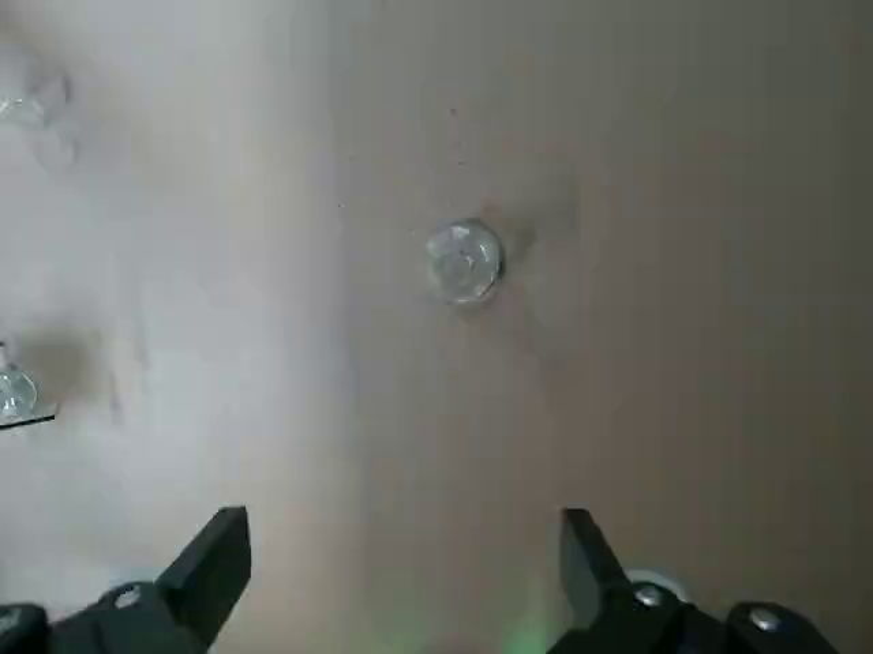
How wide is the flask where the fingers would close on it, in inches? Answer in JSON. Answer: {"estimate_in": 3.3}
